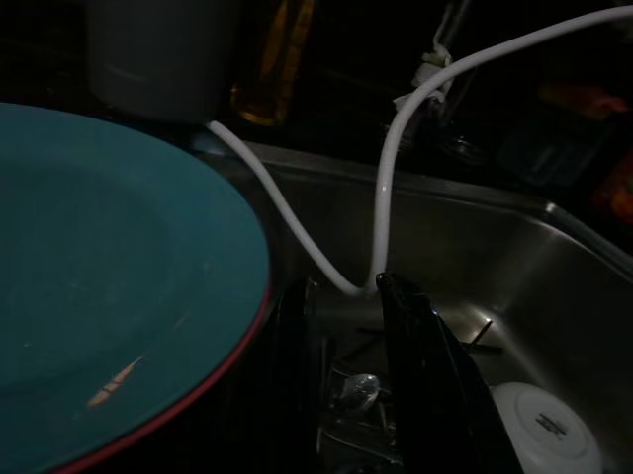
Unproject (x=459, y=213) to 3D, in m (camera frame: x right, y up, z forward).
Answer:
(0.185, 0.026, 0.518)

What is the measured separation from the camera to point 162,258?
0.192m

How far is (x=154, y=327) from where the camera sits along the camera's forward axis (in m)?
0.154

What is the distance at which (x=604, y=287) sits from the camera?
0.511 metres

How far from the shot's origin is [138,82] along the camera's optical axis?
0.305m

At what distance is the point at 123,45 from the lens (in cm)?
29.2

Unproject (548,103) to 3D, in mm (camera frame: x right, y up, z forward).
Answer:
(319, 180, 547)

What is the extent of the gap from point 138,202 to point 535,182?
1.830 feet

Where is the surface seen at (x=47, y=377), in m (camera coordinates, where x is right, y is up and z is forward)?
(-0.086, -0.047, 0.129)

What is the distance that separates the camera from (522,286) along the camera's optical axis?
23.07 inches

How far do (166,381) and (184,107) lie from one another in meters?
0.261

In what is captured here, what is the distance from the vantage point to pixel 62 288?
0.160 meters

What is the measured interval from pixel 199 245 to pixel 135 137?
0.312 ft

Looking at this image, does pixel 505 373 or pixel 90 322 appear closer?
pixel 90 322

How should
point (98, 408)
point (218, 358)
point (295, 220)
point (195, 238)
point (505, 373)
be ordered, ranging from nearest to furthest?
point (98, 408)
point (218, 358)
point (195, 238)
point (295, 220)
point (505, 373)

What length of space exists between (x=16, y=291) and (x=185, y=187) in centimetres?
10.0

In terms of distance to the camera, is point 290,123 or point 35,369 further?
point 290,123

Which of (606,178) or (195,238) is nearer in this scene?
(195,238)

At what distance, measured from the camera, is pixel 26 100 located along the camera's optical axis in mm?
290

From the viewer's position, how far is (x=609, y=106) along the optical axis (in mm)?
516

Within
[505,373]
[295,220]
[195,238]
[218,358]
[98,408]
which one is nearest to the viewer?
[98,408]

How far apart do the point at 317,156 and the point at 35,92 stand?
25.0 cm

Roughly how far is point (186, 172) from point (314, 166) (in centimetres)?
20.4
